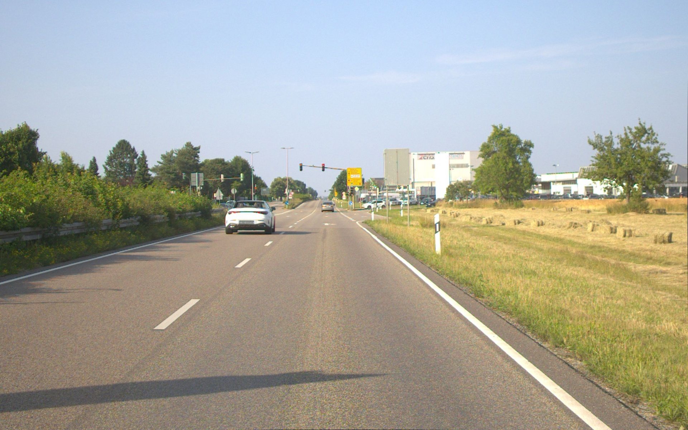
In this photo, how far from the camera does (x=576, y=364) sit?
11463 millimetres

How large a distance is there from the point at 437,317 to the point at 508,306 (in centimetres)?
212

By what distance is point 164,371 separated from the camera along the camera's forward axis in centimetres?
1054

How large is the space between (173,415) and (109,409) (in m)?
0.52

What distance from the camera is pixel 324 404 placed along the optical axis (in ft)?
29.5

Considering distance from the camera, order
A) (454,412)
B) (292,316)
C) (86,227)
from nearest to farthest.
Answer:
1. (454,412)
2. (292,316)
3. (86,227)

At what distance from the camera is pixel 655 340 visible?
12.9 meters

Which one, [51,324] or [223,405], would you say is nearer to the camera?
[223,405]

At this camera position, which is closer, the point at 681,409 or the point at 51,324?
the point at 681,409

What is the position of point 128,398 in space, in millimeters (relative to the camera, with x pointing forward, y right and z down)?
(9167, -1593, 1391)

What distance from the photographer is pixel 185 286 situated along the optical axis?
20.0 m

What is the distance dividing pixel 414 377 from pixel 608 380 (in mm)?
1668

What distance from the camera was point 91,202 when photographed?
1336 inches

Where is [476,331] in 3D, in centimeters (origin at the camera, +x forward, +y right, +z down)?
(1356, 149, 133)

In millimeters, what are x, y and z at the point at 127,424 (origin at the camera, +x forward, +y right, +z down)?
(8145, -1421, 1409)

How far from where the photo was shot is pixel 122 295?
1824 centimetres

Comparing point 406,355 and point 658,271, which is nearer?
point 406,355

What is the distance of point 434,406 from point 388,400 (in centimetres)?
36

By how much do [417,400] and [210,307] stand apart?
760cm

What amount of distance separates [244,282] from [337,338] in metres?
8.33

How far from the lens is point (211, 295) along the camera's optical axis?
18399mm

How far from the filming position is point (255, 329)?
45.6ft

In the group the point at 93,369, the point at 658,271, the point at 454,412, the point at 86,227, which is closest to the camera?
the point at 454,412
